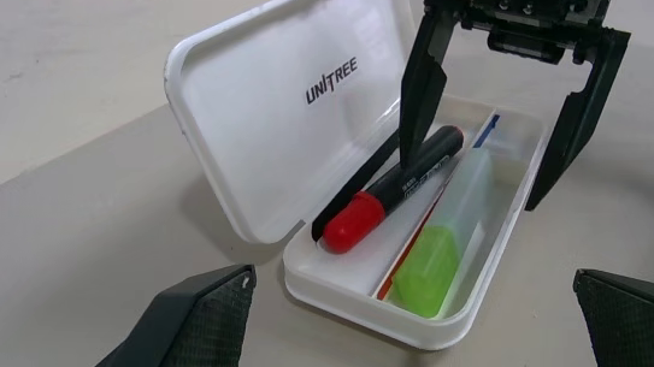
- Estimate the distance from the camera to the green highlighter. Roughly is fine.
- Around 17 cm
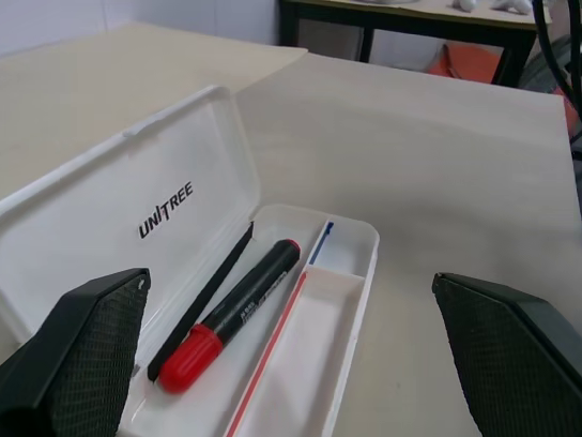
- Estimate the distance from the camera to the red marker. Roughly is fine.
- Around 17 cm
